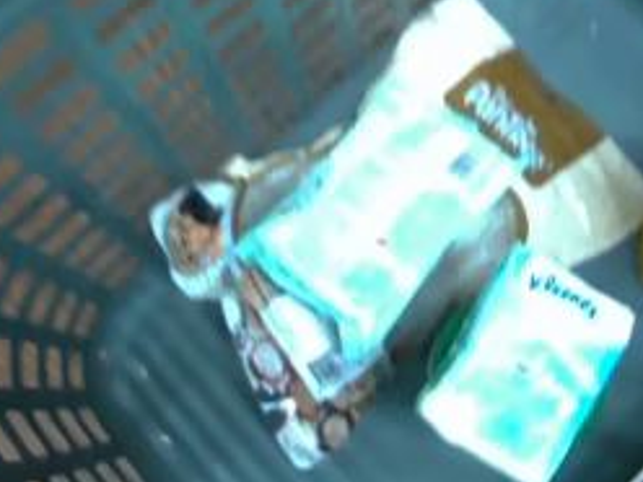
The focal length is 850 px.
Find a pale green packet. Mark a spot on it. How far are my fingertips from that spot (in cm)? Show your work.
Where the fingertips would meet: at (286, 442), depth ≈ 9.5 cm
Pale green packet: at (514, 390), depth ≈ 30.1 cm
Forward = object depth − fingertip depth = 30.1 − 9.5 = 20.6 cm
Right of the fingertips ≈ 7.9 cm
Down from the fingertips ≈ 5.4 cm
Distance = √(forward² + right² + down²) = √(20.6² + 7.9² + 5.4²) = 22.7 cm
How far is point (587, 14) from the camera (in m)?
0.470
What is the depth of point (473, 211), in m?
0.387
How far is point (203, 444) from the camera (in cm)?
41.2
